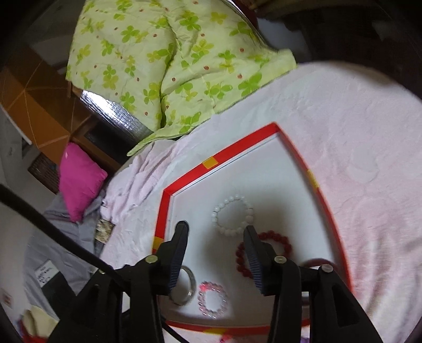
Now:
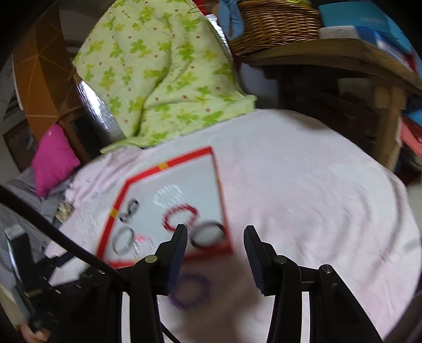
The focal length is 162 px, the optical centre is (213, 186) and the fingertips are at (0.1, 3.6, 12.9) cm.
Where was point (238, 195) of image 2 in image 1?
[340, 199]
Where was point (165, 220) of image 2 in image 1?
[239, 259]
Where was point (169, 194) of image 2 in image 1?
[232, 210]
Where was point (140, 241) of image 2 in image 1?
[205, 291]
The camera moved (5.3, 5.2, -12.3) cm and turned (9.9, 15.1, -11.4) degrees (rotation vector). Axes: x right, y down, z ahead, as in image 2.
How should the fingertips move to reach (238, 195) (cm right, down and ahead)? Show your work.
In image 1: (340, 199)
Lens distortion: too large to triangulate
Estimated depth: about 28.8 cm
Right of the camera = (x - centre x) * depth / focal length = (238 - 213) * 28.8 / 162 = 4.4 cm
Down from the camera = (y - centre y) * depth / focal length = (195 - 186) * 28.8 / 162 = 1.6 cm
Offset = (right, down, depth) - fingertips = (4.4, 1.6, 28.8) - (0.1, 3.6, 12.9) = (4.3, -2.0, 15.9) cm
Between the fingers? no
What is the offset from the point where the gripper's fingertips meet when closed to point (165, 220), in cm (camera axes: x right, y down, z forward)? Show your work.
In image 1: (239, 259)
Lens distortion: small
Corrected for the turn = (239, 259) rotated by (-9.9, -15.1, 11.4) degrees = (177, 296)
Disparity in y = 296 - 220 = 76 px
Pixels from centre = 296 - 186 = 110 px
Depth = (focal length * move down - pixels from centre * move ahead) / disparity = (162 * 5.2 - 110 * (-12.3)) / 76 = (842.4 - (-1353)) / 76 = 2195.4 / 76 = 28.9 cm
Right of the camera: about -9.1 cm
Down from the camera: about 6.4 cm
Offset = (right, down, depth) - fingertips = (-9.1, 6.4, 28.9) - (0.1, 3.6, 12.9) = (-9.2, 2.8, 16.0) cm
Between the fingers? no
